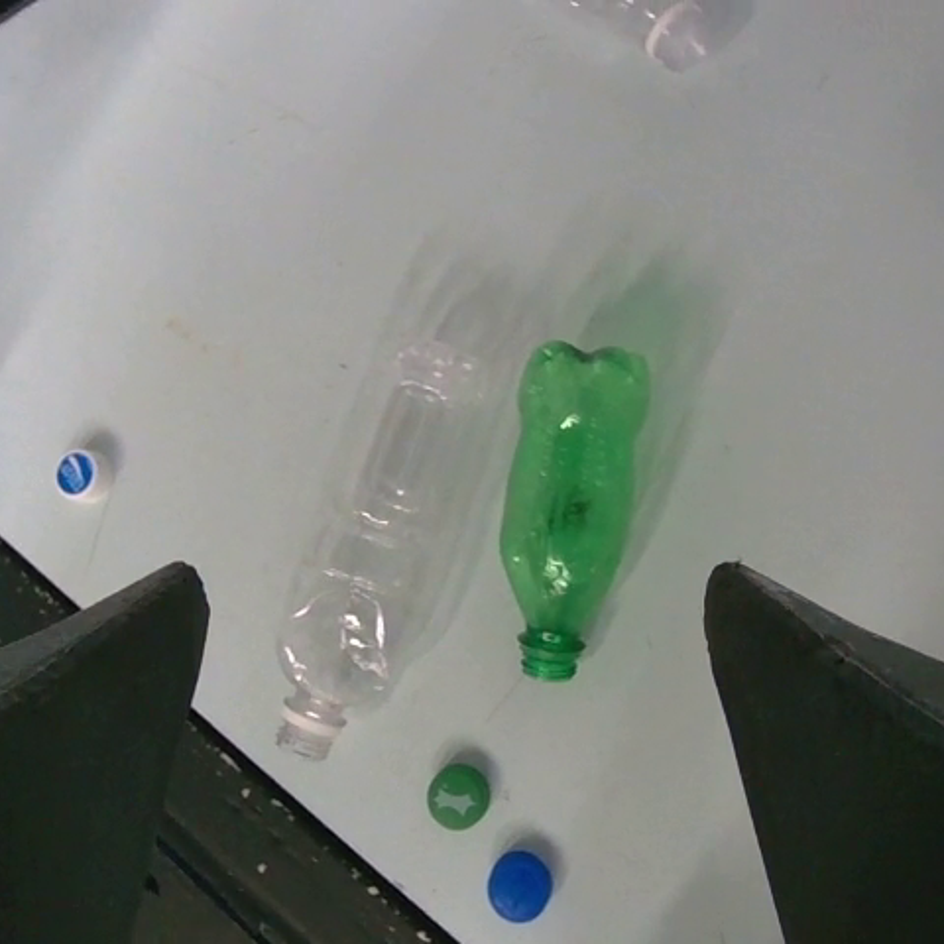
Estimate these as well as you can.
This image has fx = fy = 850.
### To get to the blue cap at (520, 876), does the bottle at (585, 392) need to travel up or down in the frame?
Down.

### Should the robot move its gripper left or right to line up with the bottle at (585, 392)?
Right.

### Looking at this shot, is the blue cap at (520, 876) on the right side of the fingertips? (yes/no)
Yes.

